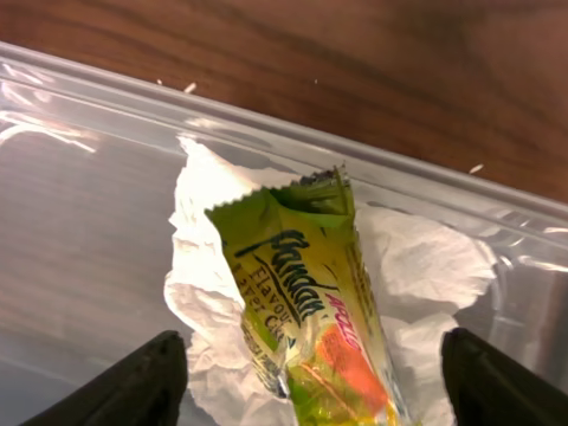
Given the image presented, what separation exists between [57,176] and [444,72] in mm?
222

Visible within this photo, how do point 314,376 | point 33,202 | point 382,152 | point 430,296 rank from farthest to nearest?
1. point 33,202
2. point 382,152
3. point 430,296
4. point 314,376

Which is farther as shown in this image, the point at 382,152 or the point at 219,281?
the point at 382,152

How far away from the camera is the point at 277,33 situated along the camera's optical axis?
214 millimetres

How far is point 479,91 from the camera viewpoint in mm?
201

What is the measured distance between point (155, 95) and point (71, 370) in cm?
15.7

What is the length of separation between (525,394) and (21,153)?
258 millimetres

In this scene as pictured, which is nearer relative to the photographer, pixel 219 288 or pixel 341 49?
pixel 219 288

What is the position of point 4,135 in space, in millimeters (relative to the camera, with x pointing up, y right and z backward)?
(44, -158, -227)

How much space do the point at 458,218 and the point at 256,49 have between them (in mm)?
143

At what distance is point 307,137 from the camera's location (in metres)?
0.209

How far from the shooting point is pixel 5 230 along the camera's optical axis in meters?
0.225

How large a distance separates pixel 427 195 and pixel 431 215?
0.45 inches

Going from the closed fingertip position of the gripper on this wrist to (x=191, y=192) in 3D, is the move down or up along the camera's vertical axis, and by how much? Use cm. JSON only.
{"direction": "up", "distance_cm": 4.3}

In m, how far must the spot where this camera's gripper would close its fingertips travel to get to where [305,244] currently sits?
0.054

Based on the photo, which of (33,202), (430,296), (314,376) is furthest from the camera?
(33,202)

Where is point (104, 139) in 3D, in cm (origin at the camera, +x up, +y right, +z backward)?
(4.1, -9.9, -22.1)

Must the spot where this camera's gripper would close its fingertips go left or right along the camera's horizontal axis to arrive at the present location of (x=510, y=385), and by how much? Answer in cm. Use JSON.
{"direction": "right", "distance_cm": 3.3}

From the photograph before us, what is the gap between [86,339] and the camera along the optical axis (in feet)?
0.704

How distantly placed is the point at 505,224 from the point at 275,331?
0.429ft

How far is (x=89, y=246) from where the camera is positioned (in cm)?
21.9

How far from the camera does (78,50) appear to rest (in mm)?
225

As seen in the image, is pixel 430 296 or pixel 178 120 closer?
pixel 430 296

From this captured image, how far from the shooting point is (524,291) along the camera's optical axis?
187 mm

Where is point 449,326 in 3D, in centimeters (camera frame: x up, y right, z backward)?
(-4.9, 7.1, -16.0)

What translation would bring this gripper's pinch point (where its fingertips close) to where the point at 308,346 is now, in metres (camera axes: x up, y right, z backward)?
(-0.015, 0.003, -0.046)

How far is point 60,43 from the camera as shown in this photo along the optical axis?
0.742ft
